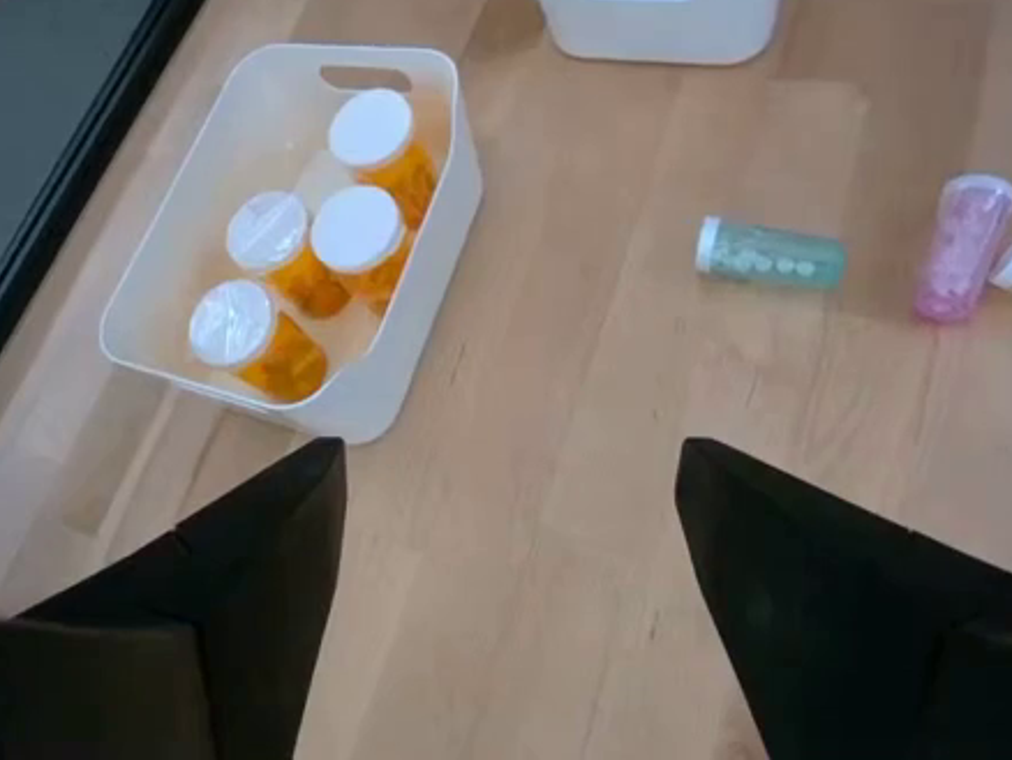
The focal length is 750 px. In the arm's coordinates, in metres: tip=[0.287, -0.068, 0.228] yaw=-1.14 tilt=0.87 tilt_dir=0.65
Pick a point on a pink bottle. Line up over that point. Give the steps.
Pink bottle: at (978, 197)
Spot straight below the gripper: (607, 660)
Gap right in the image ≈ 0.181 m
Gap up in the image ≈ 0.179 m
Image right, in the arm's axes = (cos(yaw), sin(yaw)) = (cos(-1.14), sin(-1.14)) = (0.418, -0.909)
Image up, in the arm's axes = (-sin(yaw), cos(yaw)) = (0.909, 0.418)
Move = gap right × image right + gap up × image up = 0.181 × (0.418, -0.909) + 0.179 × (0.909, 0.418) = (0.238, -0.090) m
New position = tip + move = (0.287, -0.068) + (0.238, -0.090) = (0.525, -0.158) m
Distance to move = √(0.238² + (-0.090)²) = 0.254 m
Already lined up (within 0.02 m)? 0.254 ≥ 0.02, so no
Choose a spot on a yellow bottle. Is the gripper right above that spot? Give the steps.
Yellow bottle: at (271, 250)
Spot straight below the gripper: (607, 660)
Gap right in the image ≈ -0.141 m
Gap up in the image ≈ 0.187 m
Image right, in the arm's axes = (cos(yaw), sin(yaw)) = (cos(-1.14), sin(-1.14)) = (0.418, -0.909)
Image up, in the arm's axes = (-sin(yaw), cos(yaw)) = (0.909, 0.418)
Move = gap right × image right + gap up × image up = -0.141 × (0.418, -0.909) + 0.187 × (0.909, 0.418) = (0.111, 0.206) m
New position = tip + move = (0.287, -0.068) + (0.111, 0.206) = (0.398, 0.138) m
Distance to move = √(0.111² + 0.206²) = 0.234 m
Lined up (within 0.02 m)? 0.234 ≥ 0.02, so no
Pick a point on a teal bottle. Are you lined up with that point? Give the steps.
Teal bottle: at (747, 252)
Spot straight below the gripper: (607, 660)
Gap right in the image ≈ 0.085 m
Gap up in the image ≈ 0.176 m
Image right, in the arm's axes = (cos(yaw), sin(yaw)) = (cos(-1.14), sin(-1.14)) = (0.418, -0.909)
Image up, in the arm's axes = (-sin(yaw), cos(yaw)) = (0.909, 0.418)
Move = gap right × image right + gap up × image up = 0.085 × (0.418, -0.909) + 0.176 × (0.909, 0.418) = (0.196, -0.004) m
New position = tip + move = (0.287, -0.068) + (0.196, -0.004) = (0.483, -0.072) m
Distance to move = √(0.196² + (-0.004)²) = 0.196 m
Lined up (within 0.02 m)? 0.196 ≥ 0.02, so no
